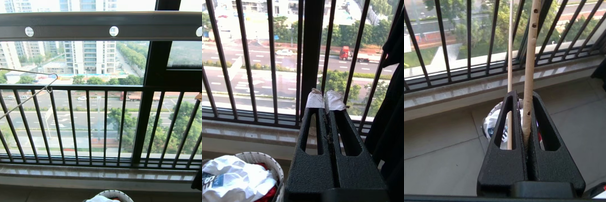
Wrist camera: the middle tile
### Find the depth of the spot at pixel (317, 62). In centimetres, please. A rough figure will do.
around 96 centimeters

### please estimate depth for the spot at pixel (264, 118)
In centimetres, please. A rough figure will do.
around 121 centimeters

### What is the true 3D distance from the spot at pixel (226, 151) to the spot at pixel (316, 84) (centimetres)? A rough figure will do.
around 77 centimeters

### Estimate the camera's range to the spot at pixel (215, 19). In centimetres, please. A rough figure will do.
around 85 centimeters

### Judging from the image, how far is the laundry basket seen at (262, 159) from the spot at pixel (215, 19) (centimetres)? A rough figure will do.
around 70 centimeters

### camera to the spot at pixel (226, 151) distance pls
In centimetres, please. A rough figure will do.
around 131 centimeters

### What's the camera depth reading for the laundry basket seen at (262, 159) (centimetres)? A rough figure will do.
around 102 centimeters

